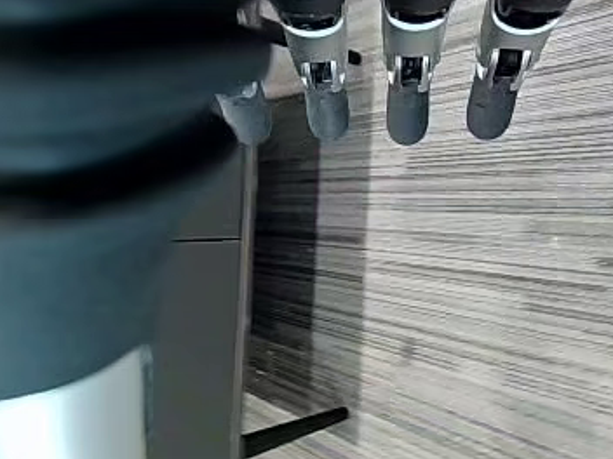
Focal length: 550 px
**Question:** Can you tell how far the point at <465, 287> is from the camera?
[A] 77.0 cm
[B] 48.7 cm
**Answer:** [A]

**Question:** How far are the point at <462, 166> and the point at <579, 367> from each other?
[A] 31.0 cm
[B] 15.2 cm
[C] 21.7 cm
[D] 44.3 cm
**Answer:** [A]

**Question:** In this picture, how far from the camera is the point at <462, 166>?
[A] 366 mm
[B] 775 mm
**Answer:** [B]

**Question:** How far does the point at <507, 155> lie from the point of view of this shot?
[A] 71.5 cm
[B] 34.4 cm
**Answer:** [A]

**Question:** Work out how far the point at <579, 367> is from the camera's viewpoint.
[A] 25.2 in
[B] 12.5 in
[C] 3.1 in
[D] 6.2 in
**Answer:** [A]

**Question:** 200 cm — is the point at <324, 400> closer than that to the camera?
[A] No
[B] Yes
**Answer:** [B]

